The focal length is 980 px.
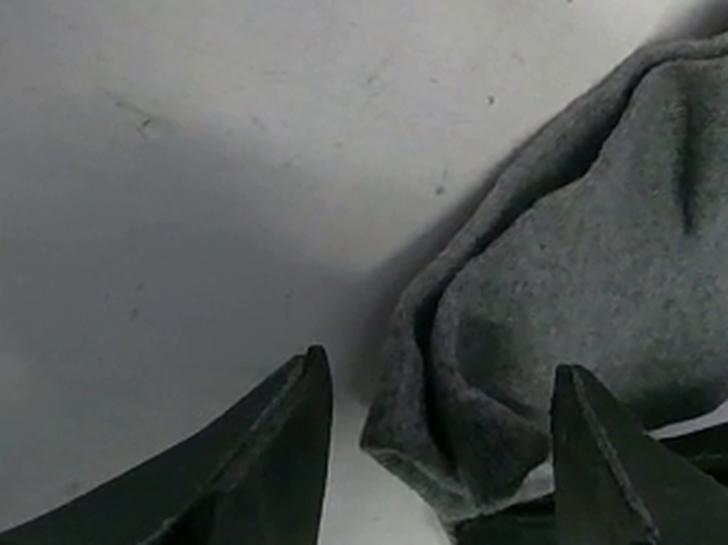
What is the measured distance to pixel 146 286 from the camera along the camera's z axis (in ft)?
0.463

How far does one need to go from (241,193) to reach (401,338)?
0.133 feet

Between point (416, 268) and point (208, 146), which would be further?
point (416, 268)

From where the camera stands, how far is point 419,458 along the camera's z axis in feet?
0.558

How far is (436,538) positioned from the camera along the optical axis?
206 millimetres

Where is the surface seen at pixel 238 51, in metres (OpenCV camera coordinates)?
(-0.016, -0.030, 0.134)

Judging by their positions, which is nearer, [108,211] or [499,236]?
[108,211]

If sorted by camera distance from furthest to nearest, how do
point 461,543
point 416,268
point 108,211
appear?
1. point 461,543
2. point 416,268
3. point 108,211

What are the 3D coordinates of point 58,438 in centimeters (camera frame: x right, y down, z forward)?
(-4.2, 2.3, 14.3)

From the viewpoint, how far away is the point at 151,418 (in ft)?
0.495

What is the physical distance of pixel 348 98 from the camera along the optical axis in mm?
147

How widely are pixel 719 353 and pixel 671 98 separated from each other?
0.219 ft

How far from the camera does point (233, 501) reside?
9.4 cm

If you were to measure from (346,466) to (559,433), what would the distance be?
0.192 ft

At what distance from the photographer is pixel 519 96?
0.166 meters

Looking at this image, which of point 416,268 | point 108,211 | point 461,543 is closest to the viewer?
point 108,211

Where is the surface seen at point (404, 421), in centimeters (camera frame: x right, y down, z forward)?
(0.7, 2.5, 16.8)

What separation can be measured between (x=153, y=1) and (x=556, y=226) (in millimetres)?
85

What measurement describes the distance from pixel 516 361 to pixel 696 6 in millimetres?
77

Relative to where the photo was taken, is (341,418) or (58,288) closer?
(58,288)

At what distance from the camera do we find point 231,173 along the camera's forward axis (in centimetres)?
14.1

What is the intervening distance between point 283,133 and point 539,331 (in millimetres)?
67

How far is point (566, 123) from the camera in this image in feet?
0.572
